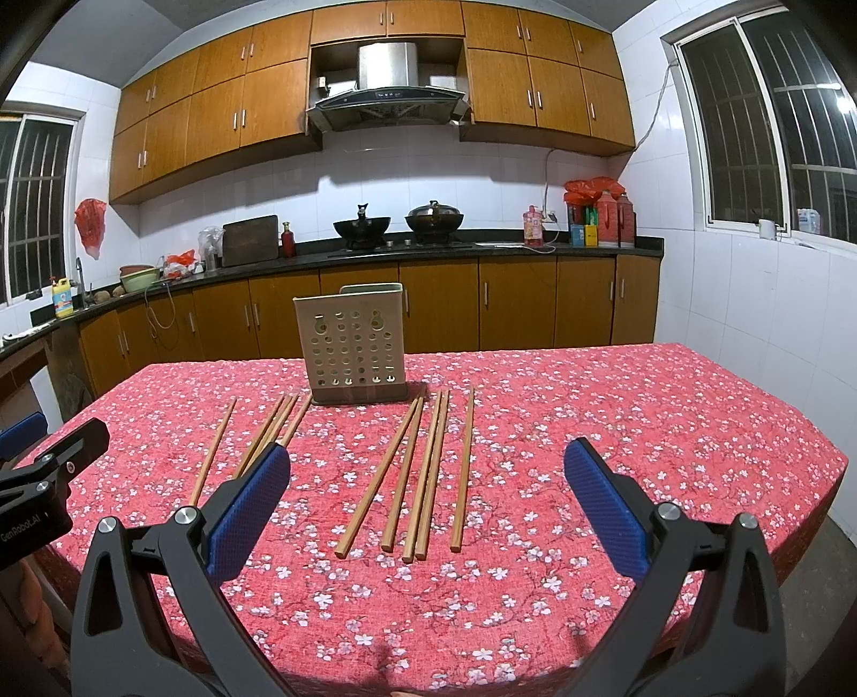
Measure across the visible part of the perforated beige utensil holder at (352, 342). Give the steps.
Real size ≈ 12.7 cm
Opposite edges: (302, 347), (403, 341)
Size in pixels = √((403 − 302)² + (347 − 341)²) = 101 px
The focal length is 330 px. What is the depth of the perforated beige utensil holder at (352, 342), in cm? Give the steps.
Distance from the camera = focal length × real size / size in pixels = 330 × 12.7 / 101 = 41.5 cm
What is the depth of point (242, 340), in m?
1.533
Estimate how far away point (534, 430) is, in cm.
34.1
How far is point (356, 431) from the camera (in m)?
0.354
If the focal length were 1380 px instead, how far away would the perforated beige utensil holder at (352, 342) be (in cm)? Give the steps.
Distance from the camera = focal length × real size / size in pixels = 1380 × 12.7 / 101 = 173.5 cm
